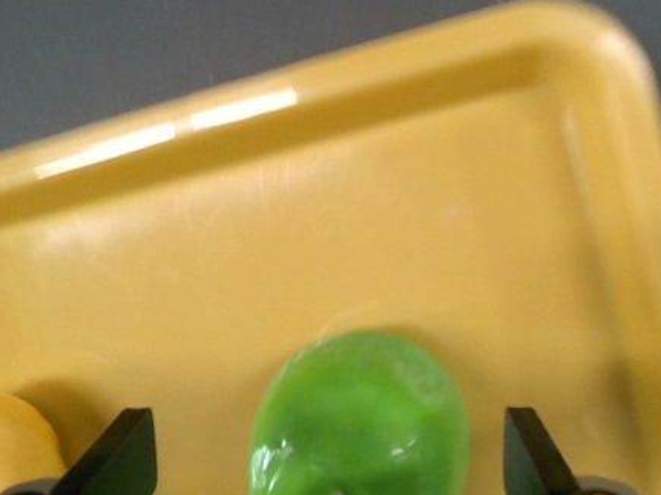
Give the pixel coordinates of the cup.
I don't see any cup in this image.
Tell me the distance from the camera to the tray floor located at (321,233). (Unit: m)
0.237 m
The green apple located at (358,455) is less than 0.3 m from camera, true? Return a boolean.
true
